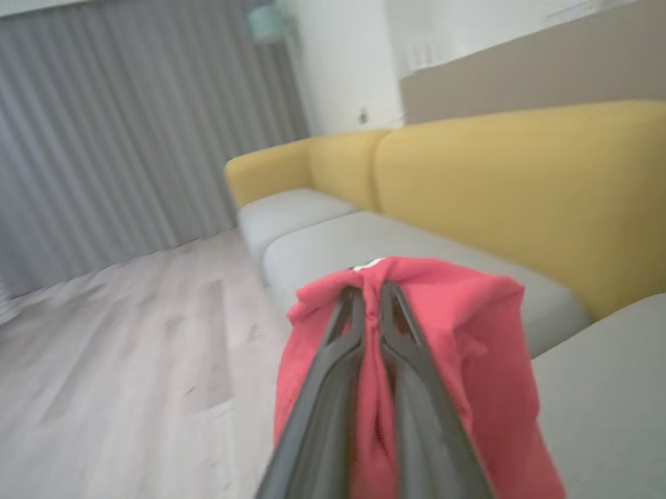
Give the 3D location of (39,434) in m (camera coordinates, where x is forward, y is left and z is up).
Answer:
(1.255, 1.061, -0.672)

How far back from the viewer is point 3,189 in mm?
2970

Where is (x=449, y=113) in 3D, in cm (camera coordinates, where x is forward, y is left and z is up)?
(144.4, -50.5, 59.3)

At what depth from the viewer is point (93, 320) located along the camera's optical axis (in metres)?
2.175

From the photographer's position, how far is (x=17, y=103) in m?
2.867

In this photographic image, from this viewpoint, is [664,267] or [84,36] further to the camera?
[84,36]

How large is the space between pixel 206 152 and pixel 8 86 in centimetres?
150.2

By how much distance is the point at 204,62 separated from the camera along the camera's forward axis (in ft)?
10.471

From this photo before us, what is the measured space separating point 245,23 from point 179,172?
1.500m

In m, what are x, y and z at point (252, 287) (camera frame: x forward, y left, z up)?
(1.999, 0.453, -0.223)

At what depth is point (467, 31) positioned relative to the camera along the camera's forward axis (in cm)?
155.0

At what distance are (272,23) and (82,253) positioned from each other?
2.600 meters

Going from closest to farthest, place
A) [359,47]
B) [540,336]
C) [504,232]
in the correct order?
[540,336], [504,232], [359,47]

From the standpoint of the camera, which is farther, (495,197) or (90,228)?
(90,228)

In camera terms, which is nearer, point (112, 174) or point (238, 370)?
point (238, 370)

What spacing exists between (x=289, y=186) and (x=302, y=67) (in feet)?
3.958

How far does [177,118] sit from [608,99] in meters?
3.301

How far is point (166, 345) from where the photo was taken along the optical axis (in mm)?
1640

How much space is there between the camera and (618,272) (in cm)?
64.4

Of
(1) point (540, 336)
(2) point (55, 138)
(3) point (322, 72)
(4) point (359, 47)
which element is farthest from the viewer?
(2) point (55, 138)

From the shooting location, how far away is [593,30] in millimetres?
794

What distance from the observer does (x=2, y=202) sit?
299.1 cm

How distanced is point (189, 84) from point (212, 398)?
2.949 meters
